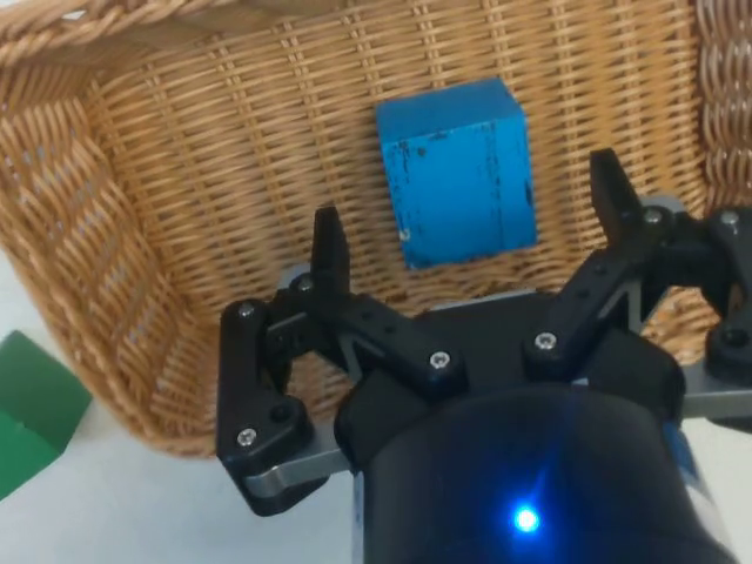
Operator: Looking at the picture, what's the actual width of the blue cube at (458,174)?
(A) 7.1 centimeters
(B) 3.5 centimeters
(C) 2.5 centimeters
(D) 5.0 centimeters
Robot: (D)
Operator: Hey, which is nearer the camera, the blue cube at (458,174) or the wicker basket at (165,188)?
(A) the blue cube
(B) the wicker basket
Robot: (A)
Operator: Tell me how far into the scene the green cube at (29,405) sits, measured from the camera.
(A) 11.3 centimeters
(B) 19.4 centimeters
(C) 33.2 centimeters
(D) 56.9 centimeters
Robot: (C)
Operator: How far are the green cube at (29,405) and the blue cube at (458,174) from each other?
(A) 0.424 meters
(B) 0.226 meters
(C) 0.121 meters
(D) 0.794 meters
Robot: (B)
